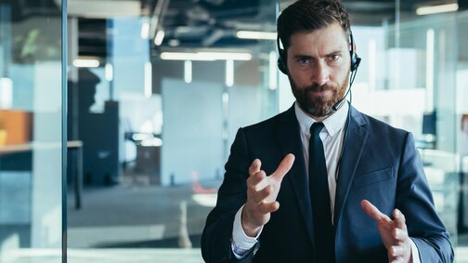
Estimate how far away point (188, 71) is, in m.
5.871
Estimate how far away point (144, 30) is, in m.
6.219
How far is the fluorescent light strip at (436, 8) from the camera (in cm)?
402.7
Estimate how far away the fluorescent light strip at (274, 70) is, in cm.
403.3
